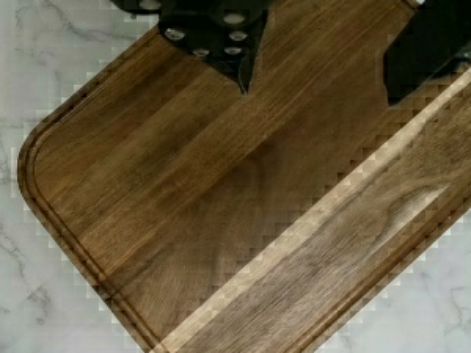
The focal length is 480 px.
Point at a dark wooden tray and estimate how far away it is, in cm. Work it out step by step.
Location: (237, 211)
Edges: (185, 57), (380, 284)
Size in the image = sqrt((380 - 185)^2 + (284 - 57)^2) = 299 px
True size ≈ 26.7 cm
Depth = focal length * true size / size in the image = 480 * 26.7 / 299 = 42.9 cm
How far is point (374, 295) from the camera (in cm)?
41.2
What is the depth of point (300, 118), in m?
0.435
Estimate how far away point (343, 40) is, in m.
0.446
